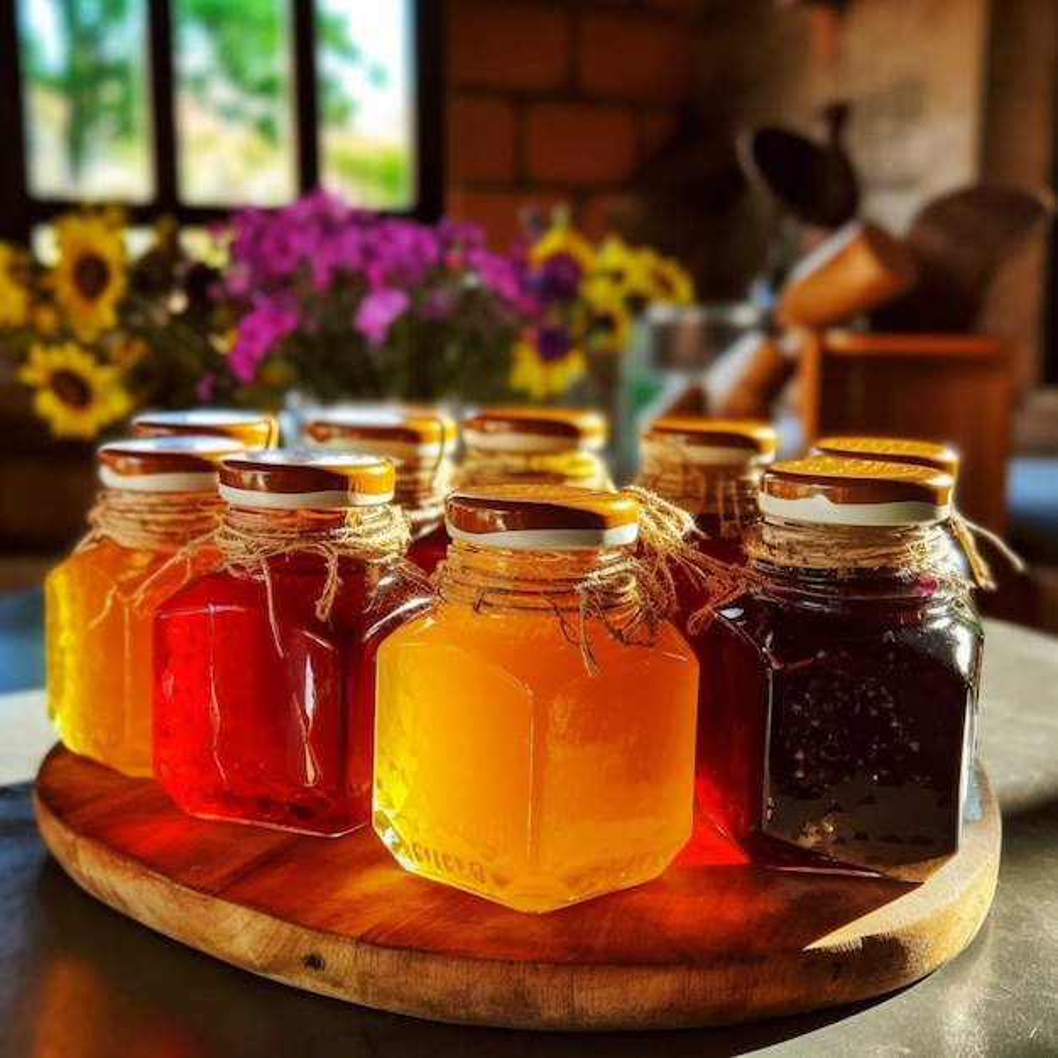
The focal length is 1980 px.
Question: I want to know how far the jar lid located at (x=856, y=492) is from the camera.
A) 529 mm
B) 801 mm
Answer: A)

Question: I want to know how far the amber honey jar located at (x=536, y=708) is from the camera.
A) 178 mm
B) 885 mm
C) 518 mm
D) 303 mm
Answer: C)

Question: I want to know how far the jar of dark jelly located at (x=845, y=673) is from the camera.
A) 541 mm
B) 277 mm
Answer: A)

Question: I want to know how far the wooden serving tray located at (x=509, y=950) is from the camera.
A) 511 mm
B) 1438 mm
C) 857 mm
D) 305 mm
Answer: A)

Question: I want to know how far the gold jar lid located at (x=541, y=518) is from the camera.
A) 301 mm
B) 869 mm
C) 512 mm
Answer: C)

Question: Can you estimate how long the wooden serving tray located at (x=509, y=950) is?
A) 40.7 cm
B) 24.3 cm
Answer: B)

